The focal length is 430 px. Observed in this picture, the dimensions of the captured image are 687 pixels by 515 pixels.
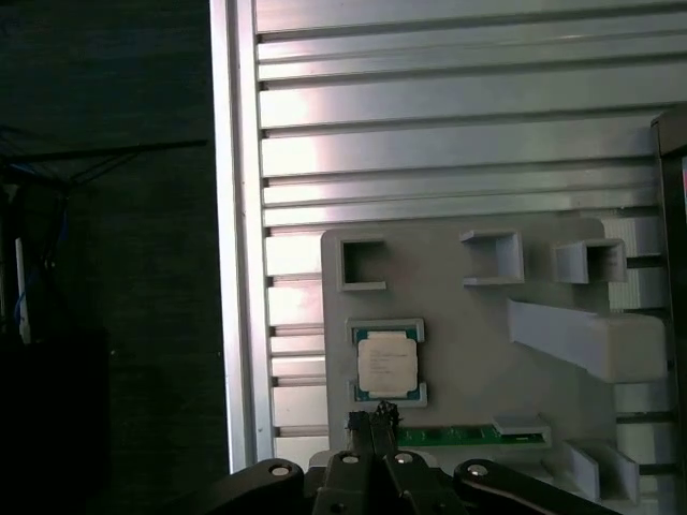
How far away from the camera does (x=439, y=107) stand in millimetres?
336

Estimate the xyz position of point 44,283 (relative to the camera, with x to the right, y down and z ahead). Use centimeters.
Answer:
(-82.2, 5.7, 116.2)

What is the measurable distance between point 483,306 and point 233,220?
0.206 m

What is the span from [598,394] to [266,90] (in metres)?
0.353

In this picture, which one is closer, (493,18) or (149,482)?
(493,18)

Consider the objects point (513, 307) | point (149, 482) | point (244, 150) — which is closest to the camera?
point (513, 307)

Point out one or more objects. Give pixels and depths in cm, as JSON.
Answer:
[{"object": "grey tray", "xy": [472, 321], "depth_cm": 32.4}, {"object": "cpu", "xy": [386, 362], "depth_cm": 31.1}]

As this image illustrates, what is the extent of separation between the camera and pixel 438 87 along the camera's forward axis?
13.24 inches

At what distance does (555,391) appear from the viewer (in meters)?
0.320

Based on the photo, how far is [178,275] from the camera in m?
1.195

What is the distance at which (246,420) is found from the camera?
0.336 metres

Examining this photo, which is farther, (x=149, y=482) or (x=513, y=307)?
(x=149, y=482)

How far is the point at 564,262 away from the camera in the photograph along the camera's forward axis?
0.306m

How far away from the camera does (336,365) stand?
1.073 ft

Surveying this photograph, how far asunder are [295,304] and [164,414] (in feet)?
3.406

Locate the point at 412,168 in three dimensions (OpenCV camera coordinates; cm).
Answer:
(5.6, -7.5, 33.7)

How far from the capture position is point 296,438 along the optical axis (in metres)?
0.335

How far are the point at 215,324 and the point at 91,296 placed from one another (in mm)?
375
